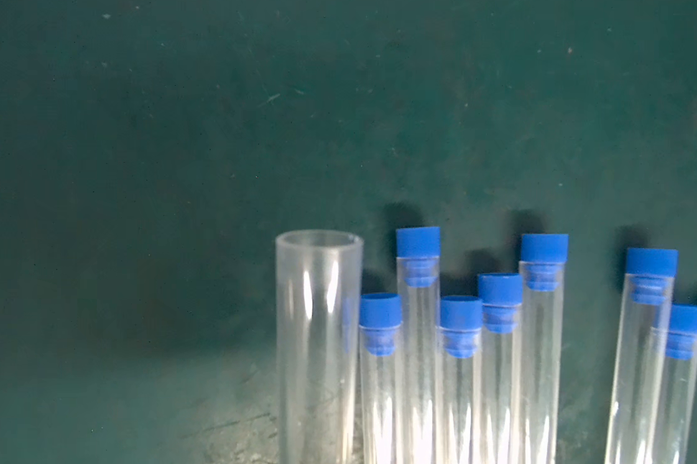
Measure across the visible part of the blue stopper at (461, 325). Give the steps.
True span ≈ 2.2 cm
Endpoints: (461, 296), (461, 358)
Span in pixels = 358 - 296 = 62 px
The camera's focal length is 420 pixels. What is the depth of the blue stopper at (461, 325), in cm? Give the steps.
Depth = focal length × true span / span in pixels = 420 × 2.2 / 62 = 14.9 cm
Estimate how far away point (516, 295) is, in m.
0.154
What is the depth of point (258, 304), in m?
0.150
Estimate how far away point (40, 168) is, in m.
0.138
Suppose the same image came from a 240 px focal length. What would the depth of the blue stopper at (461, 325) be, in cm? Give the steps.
Depth = focal length × true span / span in pixels = 240 × 2.2 / 62 = 8.5 cm
